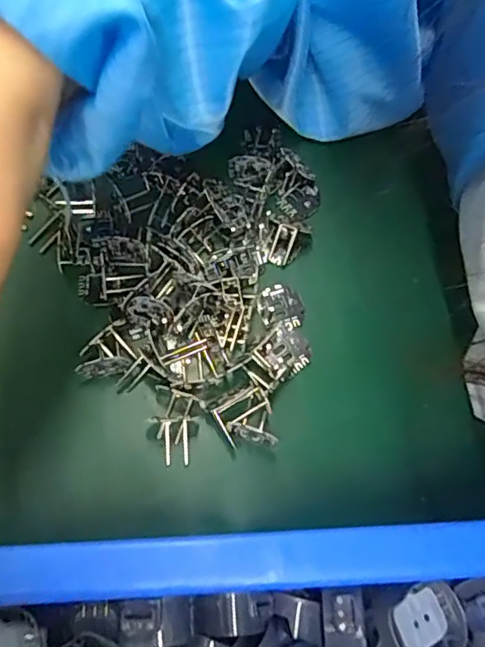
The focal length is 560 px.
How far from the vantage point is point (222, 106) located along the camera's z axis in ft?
0.760

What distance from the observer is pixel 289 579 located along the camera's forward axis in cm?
17.9

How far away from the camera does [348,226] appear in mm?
304

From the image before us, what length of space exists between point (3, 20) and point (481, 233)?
0.656 feet

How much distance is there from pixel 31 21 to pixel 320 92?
0.594 ft

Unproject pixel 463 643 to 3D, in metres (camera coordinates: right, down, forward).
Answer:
(0.072, 0.105, 0.204)

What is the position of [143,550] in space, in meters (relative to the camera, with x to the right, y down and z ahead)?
(-0.032, 0.069, 0.180)

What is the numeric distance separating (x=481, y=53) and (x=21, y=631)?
27.0 centimetres

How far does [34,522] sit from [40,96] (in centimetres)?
18.5

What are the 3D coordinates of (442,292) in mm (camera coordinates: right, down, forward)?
(102, -19, 299)

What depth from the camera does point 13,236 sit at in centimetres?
15.3

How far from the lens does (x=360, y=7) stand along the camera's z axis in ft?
0.812

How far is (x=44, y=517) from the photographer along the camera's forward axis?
0.828 feet

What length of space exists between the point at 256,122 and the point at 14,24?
19.3 centimetres

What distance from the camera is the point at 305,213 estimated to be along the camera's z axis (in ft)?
1.000

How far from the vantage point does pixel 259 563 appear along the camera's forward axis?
0.594 feet

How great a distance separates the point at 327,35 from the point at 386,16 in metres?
0.030

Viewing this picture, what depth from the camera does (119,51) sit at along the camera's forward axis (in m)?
0.154
